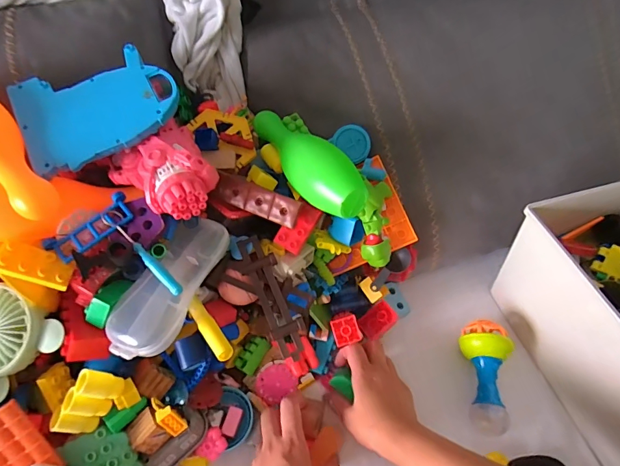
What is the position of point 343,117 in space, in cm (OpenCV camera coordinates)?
(4.5, -15.5, 54.8)

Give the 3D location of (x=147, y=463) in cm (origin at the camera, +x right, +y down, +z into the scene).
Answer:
(-17.0, 24.0, 42.3)

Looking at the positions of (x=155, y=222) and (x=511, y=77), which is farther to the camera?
(x=511, y=77)

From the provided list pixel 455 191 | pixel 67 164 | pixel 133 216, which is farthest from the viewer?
pixel 455 191

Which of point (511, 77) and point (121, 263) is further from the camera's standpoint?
point (511, 77)

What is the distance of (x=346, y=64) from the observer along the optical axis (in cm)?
54.7

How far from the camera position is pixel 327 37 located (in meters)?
0.555

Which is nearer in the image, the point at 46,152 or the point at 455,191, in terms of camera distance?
the point at 46,152

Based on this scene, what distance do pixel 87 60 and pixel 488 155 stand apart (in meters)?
0.522

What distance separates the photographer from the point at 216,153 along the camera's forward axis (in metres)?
0.496

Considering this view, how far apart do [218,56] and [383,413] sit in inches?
19.53

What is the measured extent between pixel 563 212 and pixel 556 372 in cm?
20.4

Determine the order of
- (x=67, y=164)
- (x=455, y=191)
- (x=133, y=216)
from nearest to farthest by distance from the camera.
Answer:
(x=67, y=164)
(x=133, y=216)
(x=455, y=191)

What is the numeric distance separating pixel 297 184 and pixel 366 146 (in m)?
0.140

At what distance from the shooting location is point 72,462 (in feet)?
1.324

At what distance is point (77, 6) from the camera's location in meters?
0.486

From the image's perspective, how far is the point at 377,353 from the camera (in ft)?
1.656

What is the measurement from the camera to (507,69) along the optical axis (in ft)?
1.859

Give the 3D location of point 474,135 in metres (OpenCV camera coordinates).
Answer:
(0.227, -0.135, 0.560)

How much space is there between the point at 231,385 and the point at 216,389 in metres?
0.023

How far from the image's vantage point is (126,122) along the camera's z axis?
15.76 inches

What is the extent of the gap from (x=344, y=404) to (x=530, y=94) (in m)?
0.487

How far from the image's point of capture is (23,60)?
452 mm
